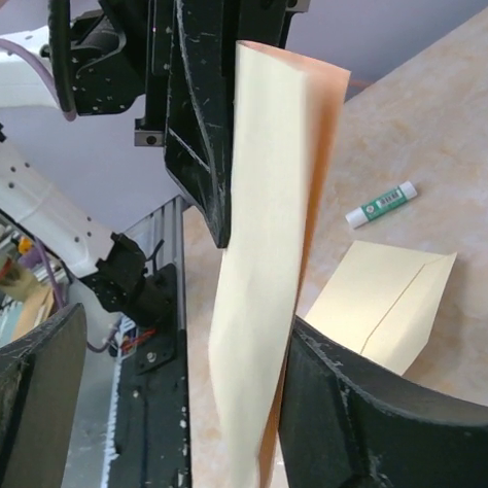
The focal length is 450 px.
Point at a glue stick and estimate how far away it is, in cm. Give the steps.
Location: (393, 198)
Opposite edges: (349, 222), (414, 187)
Size in the image = sqrt((414 - 349)^2 + (222 - 187)^2) = 74 px
True size ≈ 8.1 cm
Depth = focal length * true size / size in the image = 450 * 8.1 / 74 = 49.3 cm
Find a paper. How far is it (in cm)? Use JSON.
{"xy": [373, 311], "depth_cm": 45.2}
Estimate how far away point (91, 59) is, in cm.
31.7
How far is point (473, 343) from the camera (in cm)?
37.0
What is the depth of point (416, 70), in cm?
66.6
